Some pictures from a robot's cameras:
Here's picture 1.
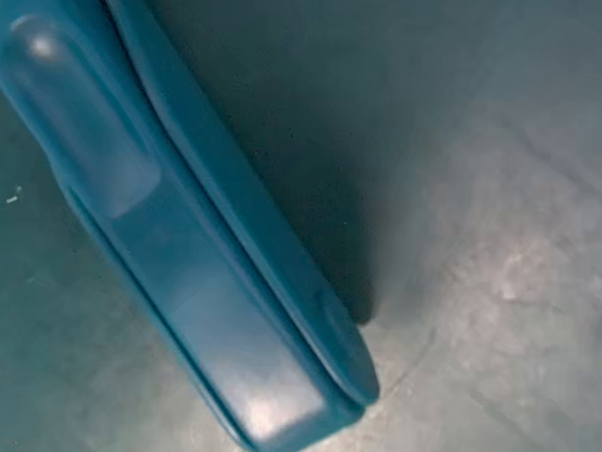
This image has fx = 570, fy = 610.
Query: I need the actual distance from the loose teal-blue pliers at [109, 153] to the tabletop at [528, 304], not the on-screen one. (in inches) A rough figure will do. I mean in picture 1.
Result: Around 4 inches
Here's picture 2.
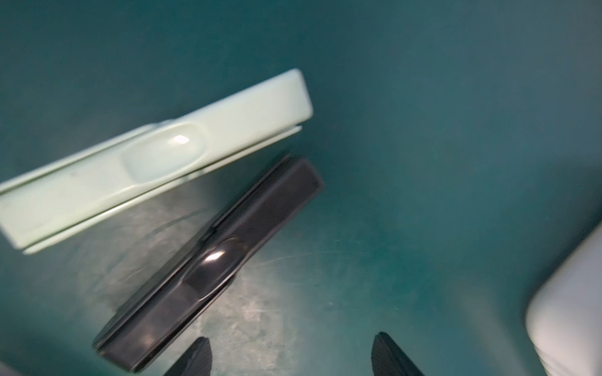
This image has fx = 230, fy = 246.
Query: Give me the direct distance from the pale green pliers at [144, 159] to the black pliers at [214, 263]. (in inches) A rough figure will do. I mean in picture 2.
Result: Around 2 inches
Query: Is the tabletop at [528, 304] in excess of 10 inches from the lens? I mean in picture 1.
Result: No
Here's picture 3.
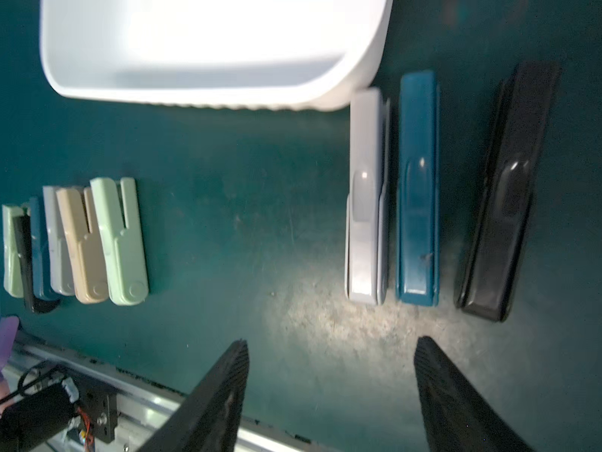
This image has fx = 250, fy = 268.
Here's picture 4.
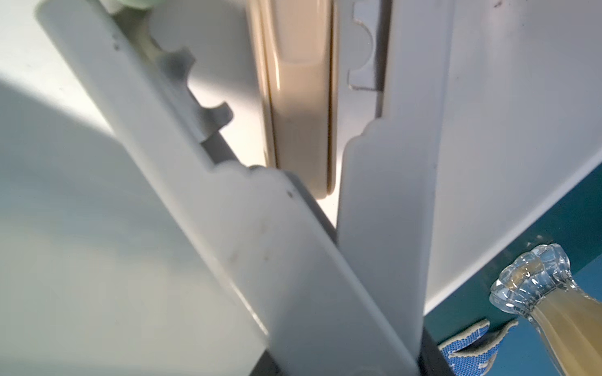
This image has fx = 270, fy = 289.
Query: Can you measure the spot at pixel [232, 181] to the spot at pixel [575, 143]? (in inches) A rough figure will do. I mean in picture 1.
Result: Around 3 inches
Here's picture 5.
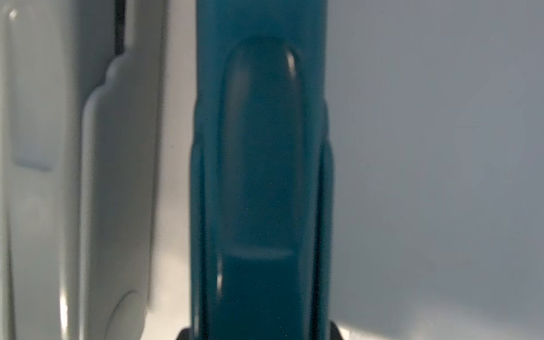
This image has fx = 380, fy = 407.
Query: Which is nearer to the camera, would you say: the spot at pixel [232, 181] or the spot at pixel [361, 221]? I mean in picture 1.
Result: The spot at pixel [232, 181]
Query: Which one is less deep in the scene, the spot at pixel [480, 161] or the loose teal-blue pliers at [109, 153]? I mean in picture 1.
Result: The loose teal-blue pliers at [109, 153]
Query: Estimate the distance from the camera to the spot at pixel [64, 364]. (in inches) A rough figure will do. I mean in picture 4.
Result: Around 4 inches
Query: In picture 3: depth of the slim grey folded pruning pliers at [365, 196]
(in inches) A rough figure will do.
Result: Around 7 inches
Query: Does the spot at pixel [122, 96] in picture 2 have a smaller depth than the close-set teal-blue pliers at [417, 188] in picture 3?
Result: Yes
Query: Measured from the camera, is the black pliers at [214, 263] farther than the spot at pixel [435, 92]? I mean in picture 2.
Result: No
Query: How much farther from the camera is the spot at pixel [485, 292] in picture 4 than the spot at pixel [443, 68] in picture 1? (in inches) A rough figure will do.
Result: 6 inches
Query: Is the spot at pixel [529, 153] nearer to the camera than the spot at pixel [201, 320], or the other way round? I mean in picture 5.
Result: The spot at pixel [201, 320]
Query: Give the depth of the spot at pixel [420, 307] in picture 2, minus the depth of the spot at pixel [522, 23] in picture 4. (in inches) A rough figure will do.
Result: 3 inches
